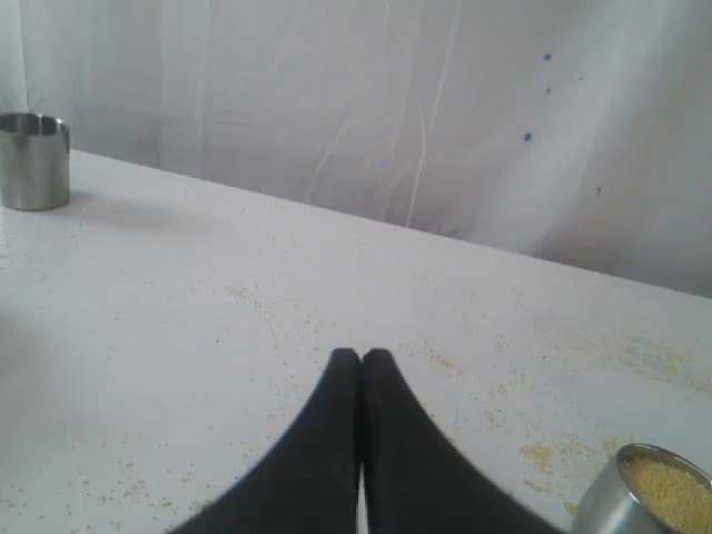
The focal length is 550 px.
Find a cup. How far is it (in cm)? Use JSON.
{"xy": [33, 139], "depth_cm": 54.3}
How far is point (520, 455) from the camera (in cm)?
40.5
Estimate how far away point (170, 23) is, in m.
0.705
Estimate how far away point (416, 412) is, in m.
0.089
